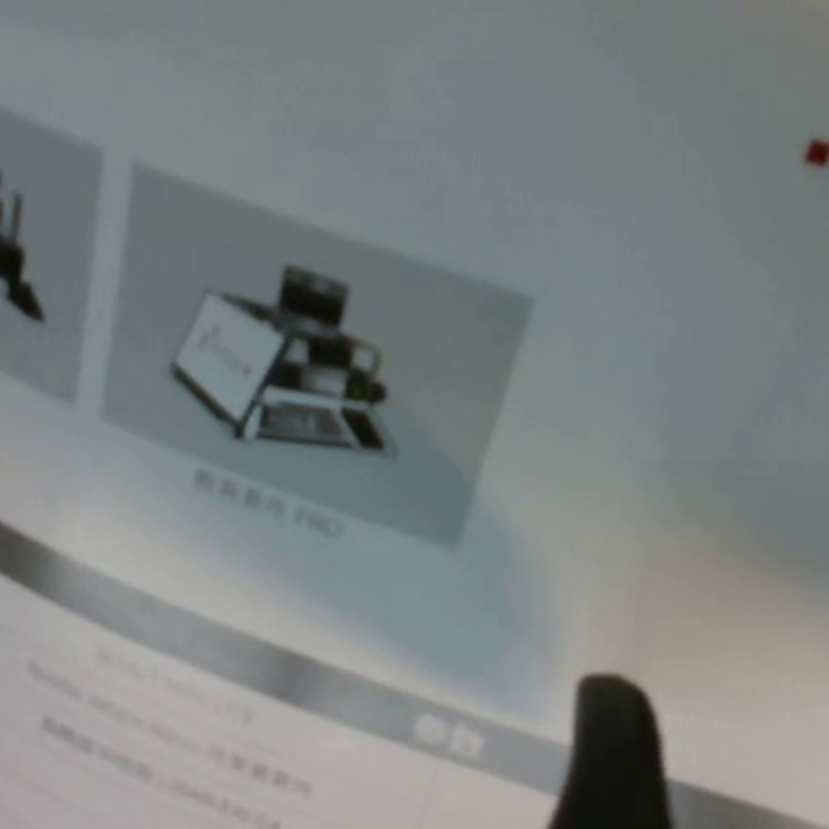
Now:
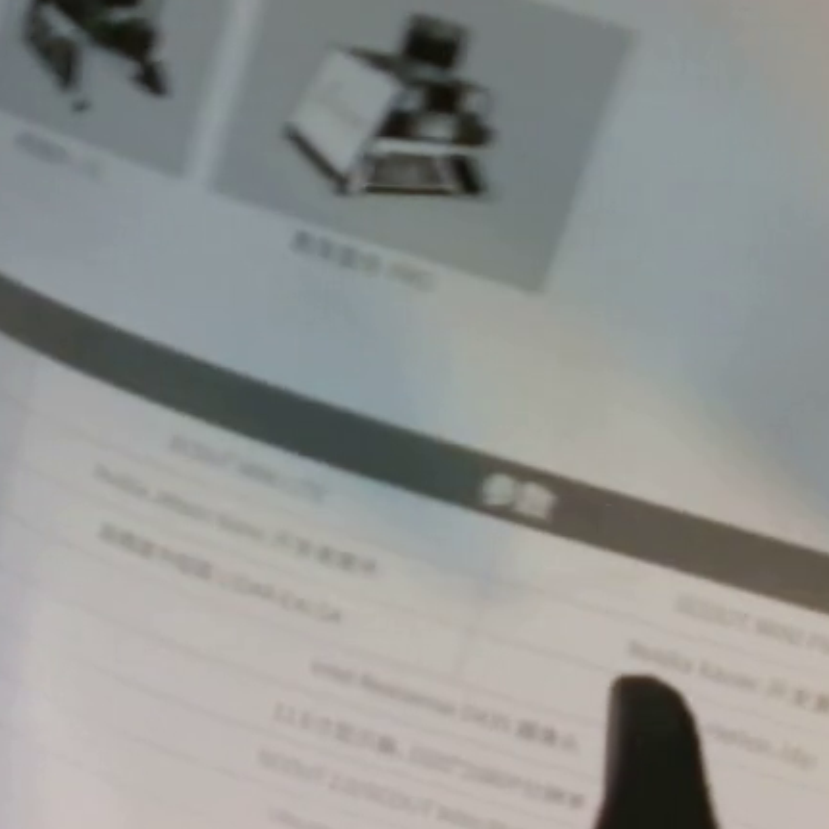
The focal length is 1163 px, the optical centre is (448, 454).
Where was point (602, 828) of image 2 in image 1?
on the gripper
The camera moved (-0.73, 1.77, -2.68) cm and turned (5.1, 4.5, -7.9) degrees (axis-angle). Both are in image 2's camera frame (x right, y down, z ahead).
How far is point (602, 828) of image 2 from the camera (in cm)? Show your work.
Same point in image 1: it moves with the camera, so can't triangulate
Depth ≈ 8.9 cm
